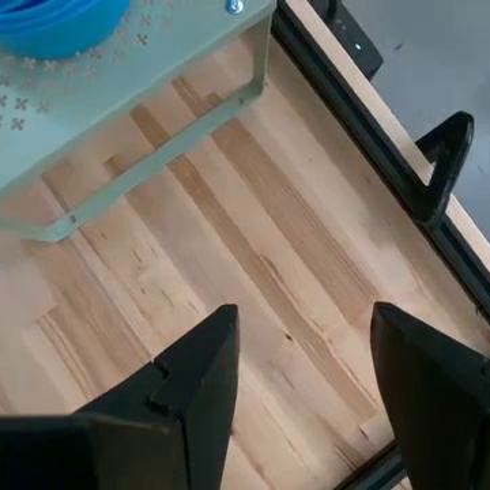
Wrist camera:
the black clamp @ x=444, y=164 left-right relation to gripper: Right.
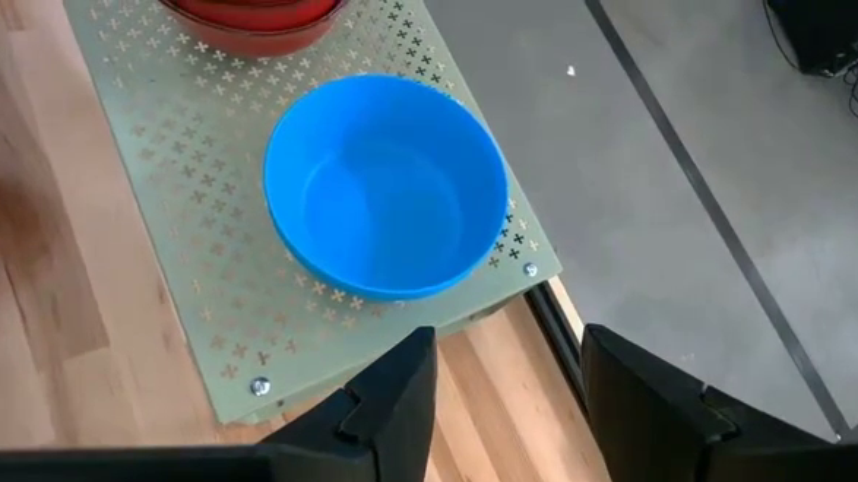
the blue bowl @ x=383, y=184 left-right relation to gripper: Left.
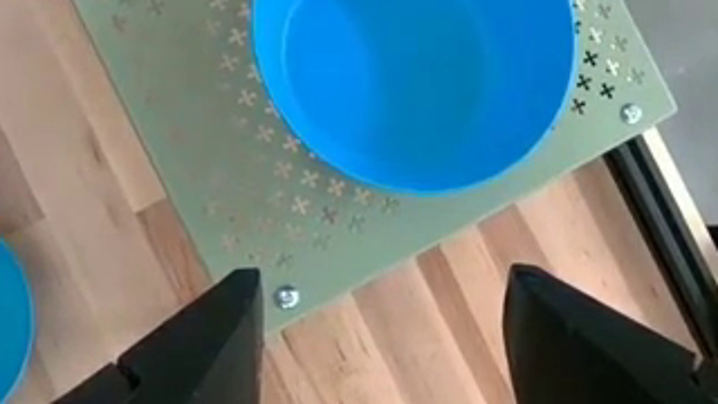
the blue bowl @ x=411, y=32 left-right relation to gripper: Right.
